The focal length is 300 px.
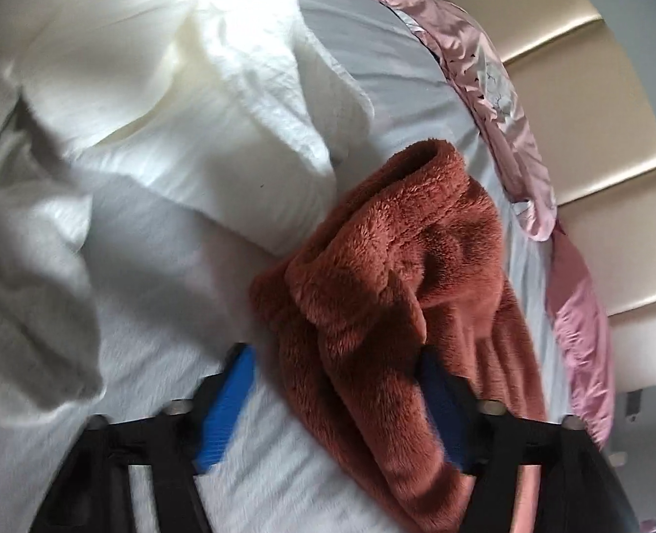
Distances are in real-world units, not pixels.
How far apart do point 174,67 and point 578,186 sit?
999mm

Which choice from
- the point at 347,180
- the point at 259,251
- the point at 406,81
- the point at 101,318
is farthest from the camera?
the point at 406,81

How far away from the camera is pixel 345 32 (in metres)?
0.283

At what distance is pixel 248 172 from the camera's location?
0.125 metres

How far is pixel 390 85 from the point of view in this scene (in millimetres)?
298

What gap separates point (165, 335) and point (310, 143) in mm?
105

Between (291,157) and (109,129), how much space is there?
0.082 meters

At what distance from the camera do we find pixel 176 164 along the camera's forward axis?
11.2cm

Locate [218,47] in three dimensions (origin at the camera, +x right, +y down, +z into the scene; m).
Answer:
(-0.051, -0.102, 0.108)

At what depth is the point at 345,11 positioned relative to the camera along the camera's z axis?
1.022 ft

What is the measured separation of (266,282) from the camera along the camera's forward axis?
130 mm

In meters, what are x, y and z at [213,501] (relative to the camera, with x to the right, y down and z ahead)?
(-0.051, 0.103, 0.096)

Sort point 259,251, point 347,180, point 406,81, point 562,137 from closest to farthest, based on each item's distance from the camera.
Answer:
point 259,251, point 347,180, point 406,81, point 562,137

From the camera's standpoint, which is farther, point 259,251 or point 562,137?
point 562,137

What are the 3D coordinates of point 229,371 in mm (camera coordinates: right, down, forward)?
(-33, 35, 92)

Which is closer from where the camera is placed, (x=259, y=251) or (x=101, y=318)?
(x=101, y=318)

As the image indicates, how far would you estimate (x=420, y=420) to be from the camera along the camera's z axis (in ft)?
0.348

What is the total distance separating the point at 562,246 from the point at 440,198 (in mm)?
788

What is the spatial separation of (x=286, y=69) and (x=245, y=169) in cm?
6.6

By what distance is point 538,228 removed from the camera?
1.482 feet

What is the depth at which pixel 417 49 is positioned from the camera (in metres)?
0.431

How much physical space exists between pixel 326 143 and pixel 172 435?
0.560ft

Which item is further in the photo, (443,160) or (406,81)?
(406,81)
